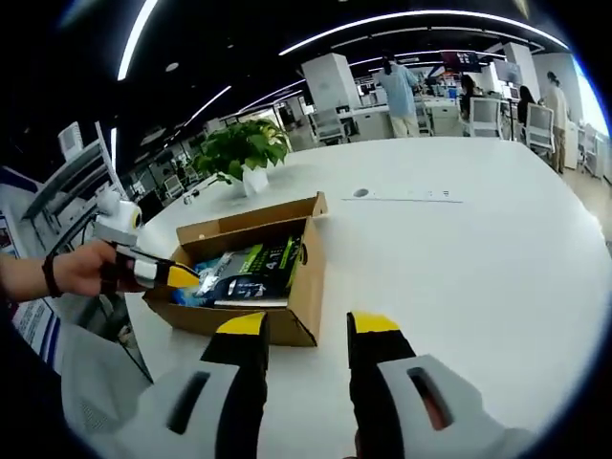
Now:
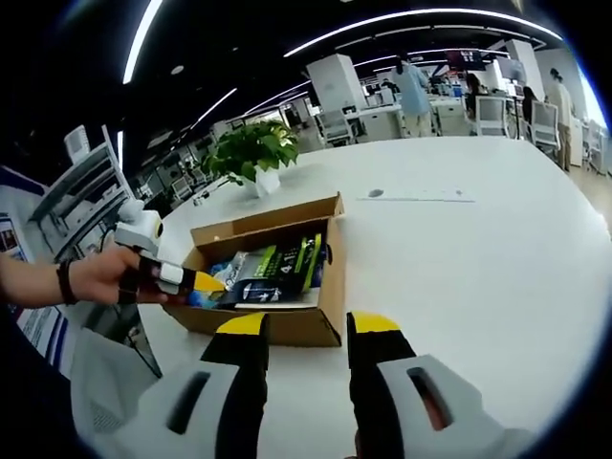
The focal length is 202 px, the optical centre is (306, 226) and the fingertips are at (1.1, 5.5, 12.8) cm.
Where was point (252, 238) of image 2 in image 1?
[237, 237]
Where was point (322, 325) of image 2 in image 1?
[294, 325]
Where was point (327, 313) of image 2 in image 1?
[298, 312]
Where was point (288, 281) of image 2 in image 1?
[272, 278]
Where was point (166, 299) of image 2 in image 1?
[145, 294]
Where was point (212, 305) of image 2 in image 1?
[196, 302]
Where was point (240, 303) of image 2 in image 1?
[219, 300]
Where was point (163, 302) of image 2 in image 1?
[146, 298]
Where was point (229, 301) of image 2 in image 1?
[209, 299]
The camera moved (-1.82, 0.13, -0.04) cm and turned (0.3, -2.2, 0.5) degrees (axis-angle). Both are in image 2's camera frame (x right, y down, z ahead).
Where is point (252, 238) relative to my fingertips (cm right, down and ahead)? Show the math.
Same point in image 1: (237, 237)
Lens distortion: small
Corrected for the turn = (237, 237) rotated by (-0.3, 2.2, -0.5) degrees = (246, 238)
Disparity in x = 246 - 252 = -6 px, too small to triangulate
Depth ≈ 33.4 cm
Right of the camera ≈ -9.1 cm
Down from the camera ≈ 2.1 cm
Offset = (right, down, depth) - fingertips = (-9.1, 2.1, 33.4) - (1.1, 5.5, 12.8) = (-10.2, -3.4, 20.6) cm
Would closing now pinch that exact spot? no
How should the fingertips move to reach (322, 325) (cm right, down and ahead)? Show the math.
Same point in image 1: (294, 325)
Lens distortion: too large to triangulate
Depth ≈ 18.3 cm
Right of the camera ≈ 1.6 cm
Down from the camera ≈ 9.9 cm
Offset = (right, down, depth) - fingertips = (1.6, 9.9, 18.3) - (1.1, 5.5, 12.8) = (0.5, 4.4, 5.5) cm
Would closing now pinch that exact spot? no
